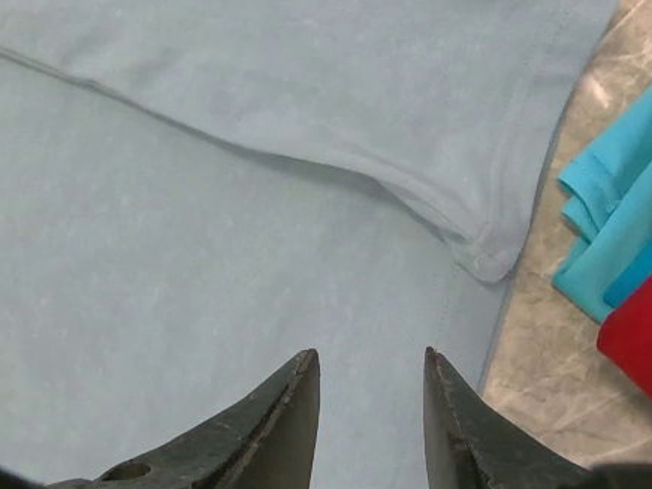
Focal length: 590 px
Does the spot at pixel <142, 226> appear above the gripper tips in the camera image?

yes

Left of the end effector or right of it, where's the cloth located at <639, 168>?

right

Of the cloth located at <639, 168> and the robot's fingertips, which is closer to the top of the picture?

the cloth located at <639, 168>

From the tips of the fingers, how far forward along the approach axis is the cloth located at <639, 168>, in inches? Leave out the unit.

4.6

